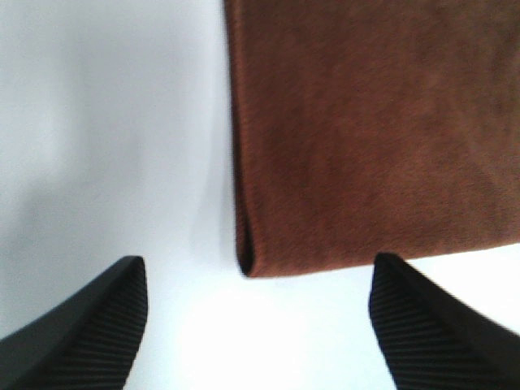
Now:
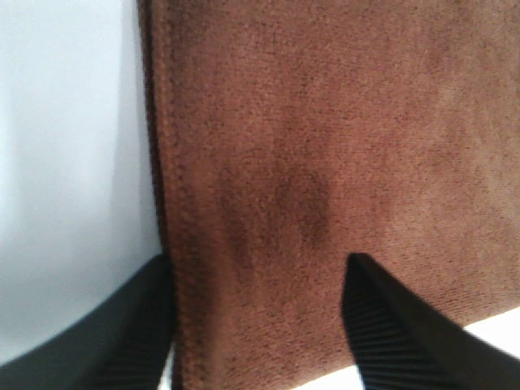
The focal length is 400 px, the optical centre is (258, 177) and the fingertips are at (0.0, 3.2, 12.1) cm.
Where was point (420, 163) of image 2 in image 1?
[414, 127]
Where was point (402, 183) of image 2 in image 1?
[401, 140]
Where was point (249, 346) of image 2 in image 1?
[293, 236]
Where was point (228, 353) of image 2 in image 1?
[281, 237]
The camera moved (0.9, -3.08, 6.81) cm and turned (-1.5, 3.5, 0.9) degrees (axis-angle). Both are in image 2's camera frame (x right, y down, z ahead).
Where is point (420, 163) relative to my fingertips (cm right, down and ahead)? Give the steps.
Same point in image 1: (414, 127)
Lens distortion: small
With the camera's turn undone = (414, 127) rotated by (1.5, -3.5, -0.9) degrees = (386, 115)
Disparity in y = 115 - 163 = -48 px
Pixels from centre = 115 - 177 = -62 px
Depth = (focal length × move down - pixels from centre × move ahead) / disparity = (400 × (-3.08) - (-62) × 6.81) / (-48) = (-1232 - (-422.22)) / (-48) = -809.78 / (-48) = 16.9 cm
Right of the camera = (x - centre x) × depth / focal length = (420 - 258) × 16.9 / 400 = 6.8 cm
Down from the camera = (y - centre y) × depth / focal length = (163 - 177) × 16.9 / 400 = -0.6 cm
From the fingertips = (right, down, depth) - fingertips = (6.8, -0.6, 16.9) - (0.0, 3.2, 12.1) = (6.8, -3.8, 4.8) cm
Between the fingers? no
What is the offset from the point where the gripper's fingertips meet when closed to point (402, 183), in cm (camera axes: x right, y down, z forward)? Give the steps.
Same point in image 1: (401, 140)
Lens distortion: small
With the camera's turn undone = (401, 140) rotated by (1.5, -3.5, -0.9) degrees = (374, 128)
Disparity in y = 128 - 183 = -55 px
Pixels from centre = 128 - 177 = -49 px
Depth = (focal length × move down - pixels from centre × move ahead) / disparity = (400 × (-3.08) - (-49) × 6.81) / (-55) = (-1232 - (-333.69)) / (-55) = -898.31 / (-55) = 16.3 cm
Right of the camera = (x - centre x) × depth / focal length = (402 - 258) × 16.3 / 400 = 5.9 cm
Down from the camera = (y - centre y) × depth / focal length = (183 - 177) × 16.3 / 400 = 0.2 cm
From the fingertips = (right, down, depth) - fingertips = (5.9, 0.2, 16.3) - (0.0, 3.2, 12.1) = (5.9, -3.0, 4.2) cm
Between the fingers? no
